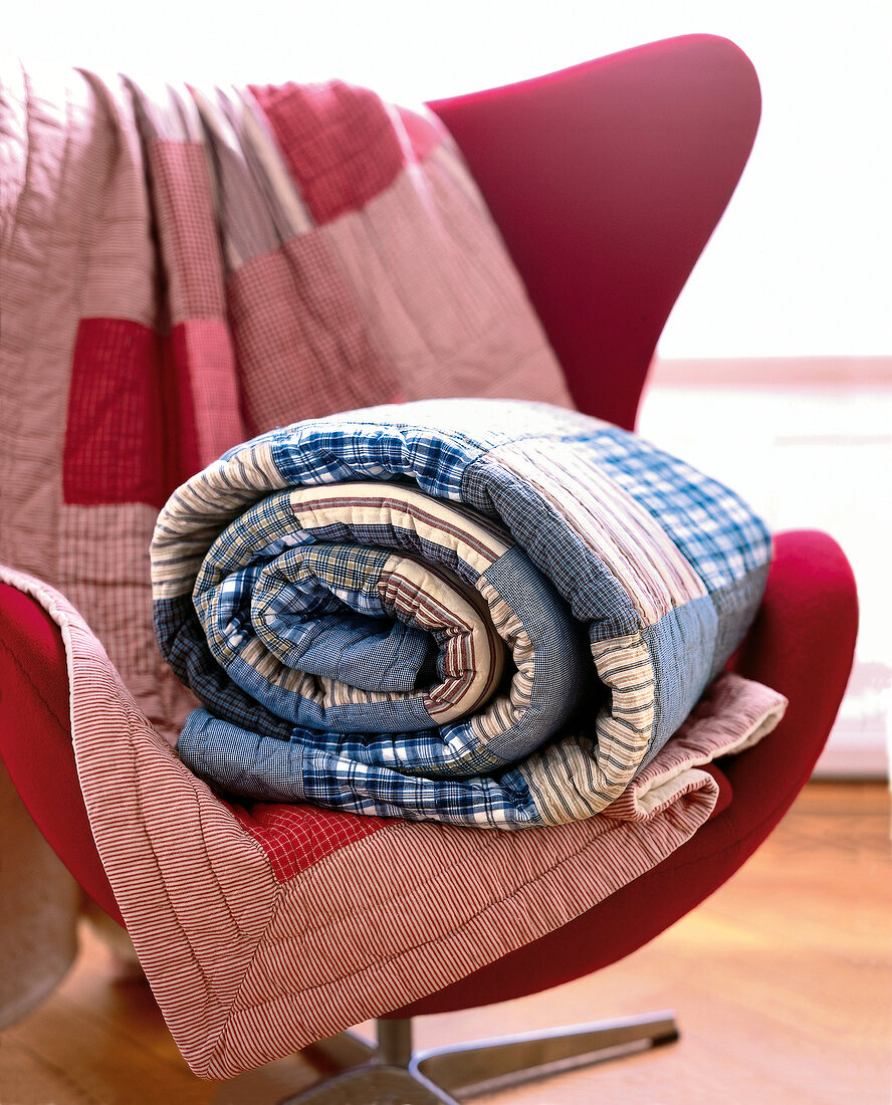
[INFO] the chair leg at (541, 1052) span across: 0.04 m.
[INFO] depth to the chair backrest: 1.45 m.
[INFO] dist the rolled patchwork blanket at (448, 611) to the chair armrest at (799, 664): 0.36 m.
[INFO] nearer item, the chair leg at (541, 1052) vs the rolled patchwork blanket: The rolled patchwork blanket.
